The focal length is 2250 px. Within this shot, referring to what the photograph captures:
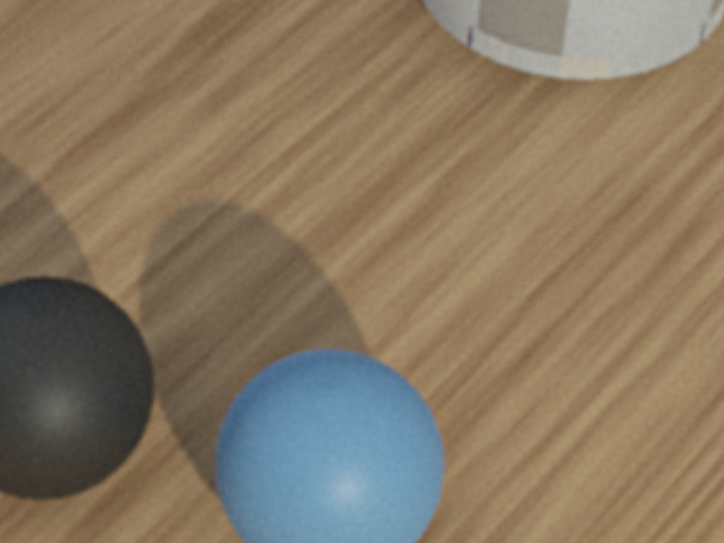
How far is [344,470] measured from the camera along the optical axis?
403mm

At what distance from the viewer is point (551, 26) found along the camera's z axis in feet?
1.66

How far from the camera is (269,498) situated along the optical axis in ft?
1.33

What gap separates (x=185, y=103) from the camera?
51.4 cm

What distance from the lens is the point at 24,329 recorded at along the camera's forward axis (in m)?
0.41
